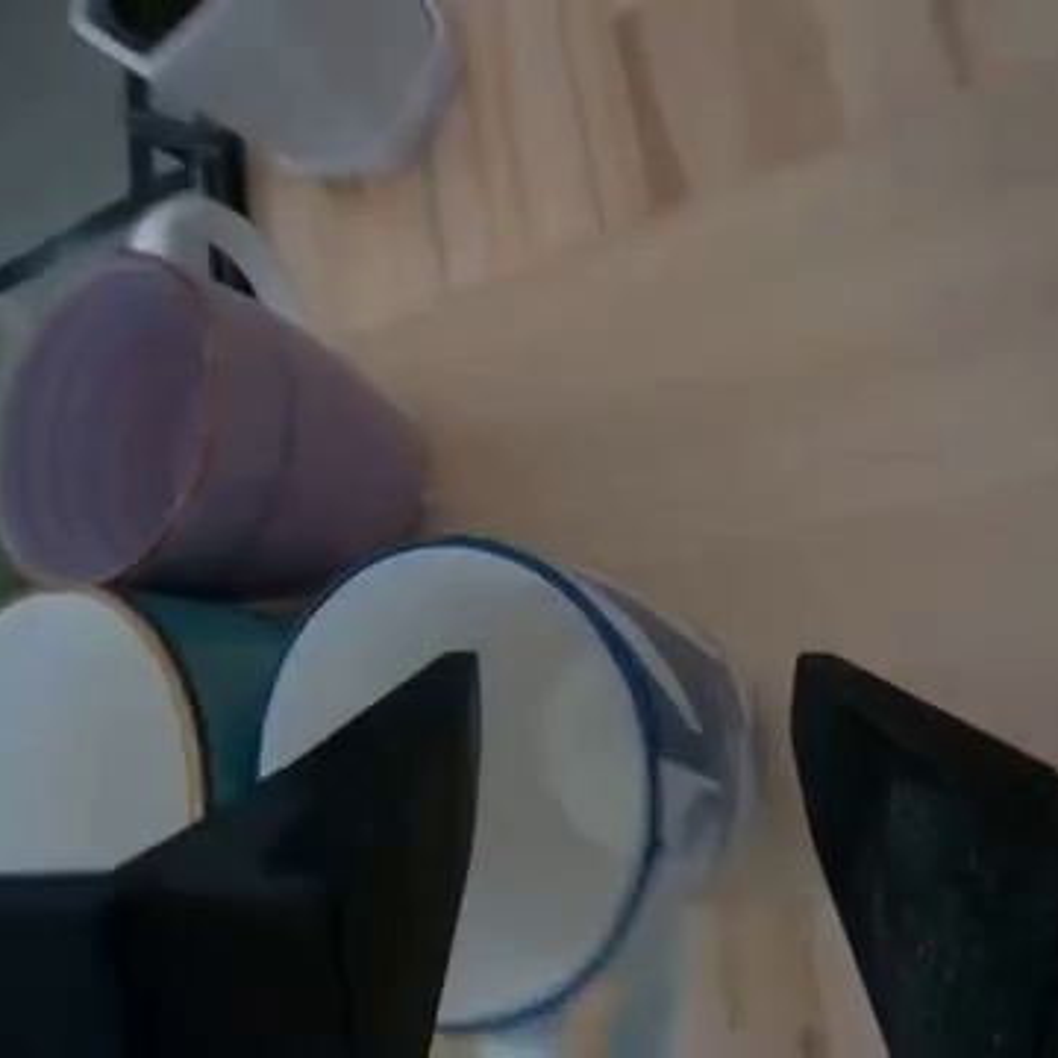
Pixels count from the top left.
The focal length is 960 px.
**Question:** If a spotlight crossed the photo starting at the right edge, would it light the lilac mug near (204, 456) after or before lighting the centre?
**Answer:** after

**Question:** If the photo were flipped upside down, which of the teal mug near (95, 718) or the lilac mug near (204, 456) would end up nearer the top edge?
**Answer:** the teal mug

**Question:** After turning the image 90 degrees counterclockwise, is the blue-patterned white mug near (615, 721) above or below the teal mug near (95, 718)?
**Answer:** above

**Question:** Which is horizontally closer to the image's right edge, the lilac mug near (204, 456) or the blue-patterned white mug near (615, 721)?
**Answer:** the blue-patterned white mug

